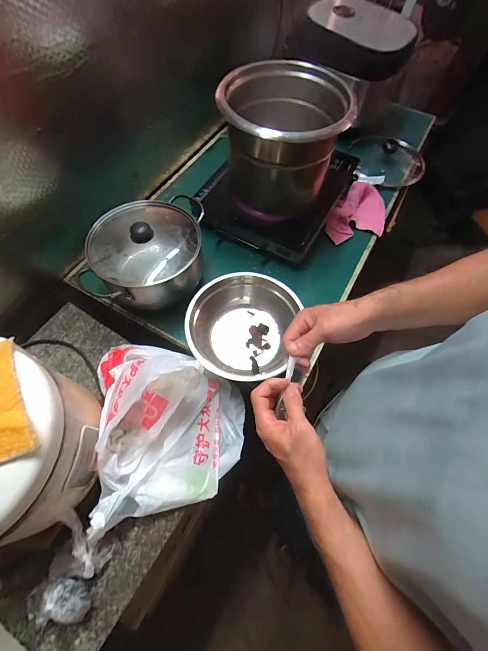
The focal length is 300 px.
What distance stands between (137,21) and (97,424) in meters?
0.864

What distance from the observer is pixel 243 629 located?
40.69 inches

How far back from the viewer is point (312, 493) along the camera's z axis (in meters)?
0.343

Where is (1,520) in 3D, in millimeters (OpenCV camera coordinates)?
(-269, 216, 337)

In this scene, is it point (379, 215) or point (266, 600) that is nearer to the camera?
point (379, 215)

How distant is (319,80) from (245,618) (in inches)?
62.56

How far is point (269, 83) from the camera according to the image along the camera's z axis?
0.682 meters

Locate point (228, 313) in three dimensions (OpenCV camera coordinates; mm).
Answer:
(-35, -28, 672)

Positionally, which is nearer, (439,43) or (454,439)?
(454,439)

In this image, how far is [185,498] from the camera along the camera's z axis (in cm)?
50.3

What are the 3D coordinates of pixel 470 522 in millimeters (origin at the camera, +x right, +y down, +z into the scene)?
(144, 125, 193)

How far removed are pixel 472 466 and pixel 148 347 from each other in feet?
1.727

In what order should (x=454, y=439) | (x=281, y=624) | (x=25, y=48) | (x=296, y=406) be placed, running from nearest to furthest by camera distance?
(x=454, y=439) < (x=296, y=406) < (x=25, y=48) < (x=281, y=624)

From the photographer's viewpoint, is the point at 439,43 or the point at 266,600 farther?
the point at 439,43

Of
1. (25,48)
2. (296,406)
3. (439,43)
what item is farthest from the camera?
(439,43)

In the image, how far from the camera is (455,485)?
214 mm

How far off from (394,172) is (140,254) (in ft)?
3.003

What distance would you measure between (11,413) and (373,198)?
95.4 cm

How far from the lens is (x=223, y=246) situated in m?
0.759

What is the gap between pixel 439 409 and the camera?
0.851ft

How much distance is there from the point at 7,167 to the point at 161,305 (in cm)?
34.1

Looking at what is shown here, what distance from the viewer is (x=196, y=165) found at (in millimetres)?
951

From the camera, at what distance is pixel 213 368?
21.01 inches
